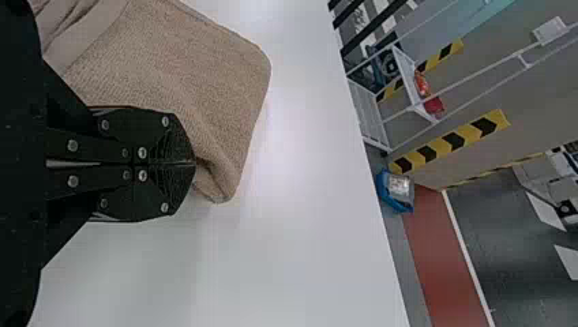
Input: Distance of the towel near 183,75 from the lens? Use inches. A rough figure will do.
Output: The camera is 11 in from the towel near 183,75.
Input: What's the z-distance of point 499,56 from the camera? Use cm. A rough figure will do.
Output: 179 cm.
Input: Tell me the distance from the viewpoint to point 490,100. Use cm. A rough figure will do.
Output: 176 cm, roughly.
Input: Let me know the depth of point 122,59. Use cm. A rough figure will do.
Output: The depth is 24 cm.
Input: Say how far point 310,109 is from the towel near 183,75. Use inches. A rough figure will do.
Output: approx 7 in
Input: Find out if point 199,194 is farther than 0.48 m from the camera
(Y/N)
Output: N
